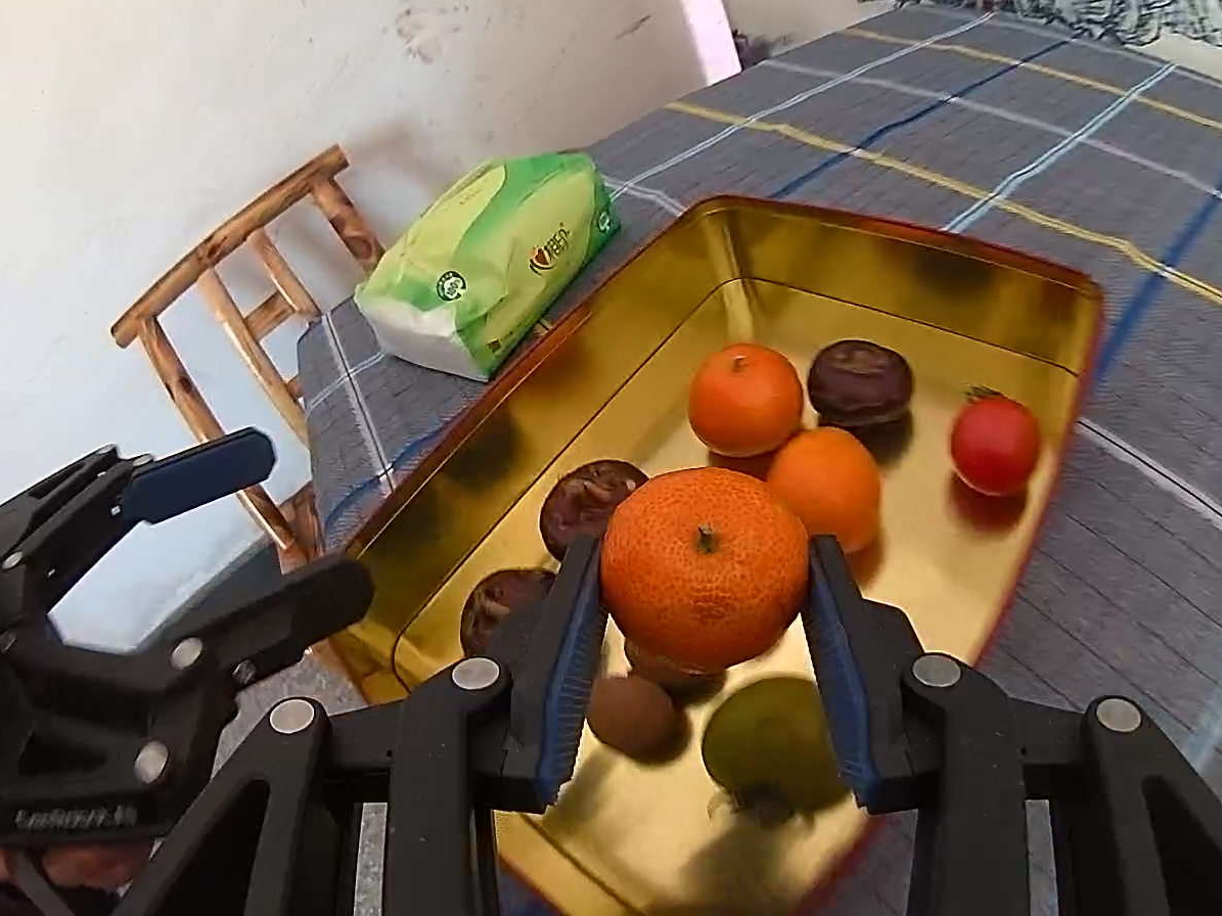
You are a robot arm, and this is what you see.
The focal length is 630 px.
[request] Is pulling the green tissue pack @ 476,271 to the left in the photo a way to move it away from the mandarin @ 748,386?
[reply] yes
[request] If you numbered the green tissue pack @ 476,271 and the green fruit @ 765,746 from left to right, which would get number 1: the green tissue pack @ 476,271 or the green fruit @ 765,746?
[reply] the green tissue pack
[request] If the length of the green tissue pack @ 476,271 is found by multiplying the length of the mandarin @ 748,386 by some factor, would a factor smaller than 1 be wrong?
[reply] yes
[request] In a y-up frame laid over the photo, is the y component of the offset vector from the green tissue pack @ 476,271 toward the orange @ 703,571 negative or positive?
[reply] negative
